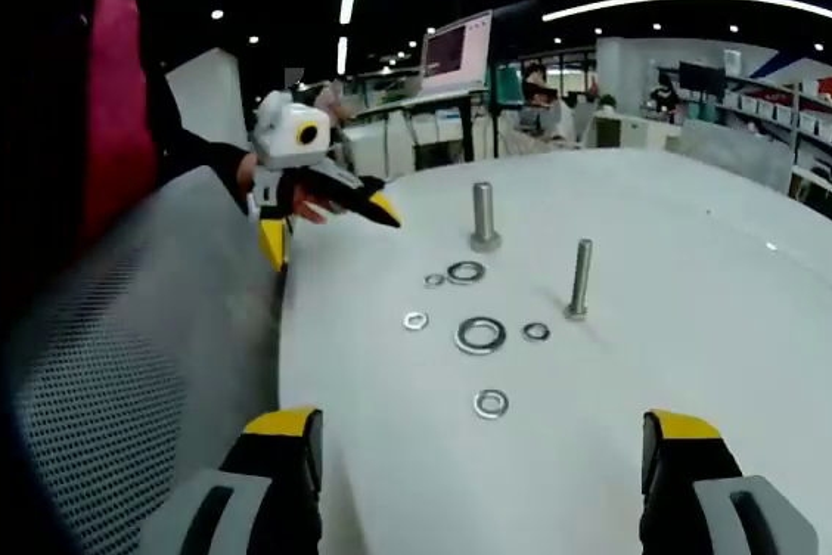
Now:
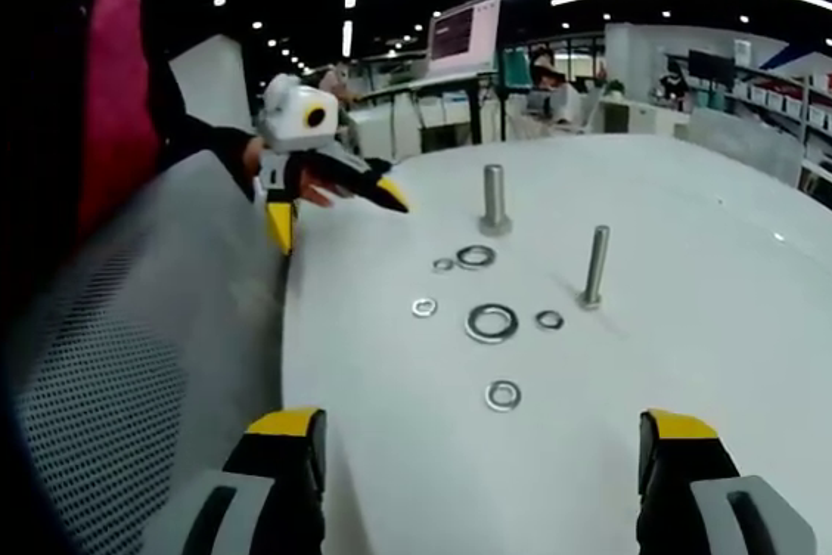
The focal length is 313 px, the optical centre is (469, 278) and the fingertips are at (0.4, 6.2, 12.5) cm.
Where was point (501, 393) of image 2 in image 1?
[489, 401]
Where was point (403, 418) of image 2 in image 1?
[397, 425]
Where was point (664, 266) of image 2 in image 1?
[649, 278]
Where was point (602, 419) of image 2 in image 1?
[592, 427]
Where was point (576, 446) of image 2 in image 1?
[563, 450]
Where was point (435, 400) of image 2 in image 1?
[428, 409]
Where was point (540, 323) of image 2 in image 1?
[528, 335]
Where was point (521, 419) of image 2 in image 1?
[510, 428]
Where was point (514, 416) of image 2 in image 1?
[502, 424]
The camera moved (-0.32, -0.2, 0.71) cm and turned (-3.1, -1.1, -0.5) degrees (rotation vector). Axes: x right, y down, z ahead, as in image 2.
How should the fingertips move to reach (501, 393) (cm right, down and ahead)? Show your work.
In image 1: (489, 401)
Lens distortion: too large to triangulate
Estimated depth ≈ 16.2 cm
Right of the camera ≈ 1.7 cm
Down from the camera ≈ 6.3 cm
Offset = (right, down, depth) - fingertips = (1.7, 6.3, 16.2) - (0.4, 6.2, 12.5) = (1.3, 0.1, 3.7) cm
If I closed now, would that point be between the fingertips? no
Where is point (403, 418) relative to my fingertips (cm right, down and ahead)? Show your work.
In image 1: (397, 425)
Lens distortion: too large to triangulate
Estimated depth ≈ 15.2 cm
Right of the camera ≈ -3.5 cm
Down from the camera ≈ 7.5 cm
Offset = (right, down, depth) - fingertips = (-3.5, 7.5, 15.2) - (0.4, 6.2, 12.5) = (-3.9, 1.3, 2.7) cm
If I closed now, would that point be between the fingertips? no
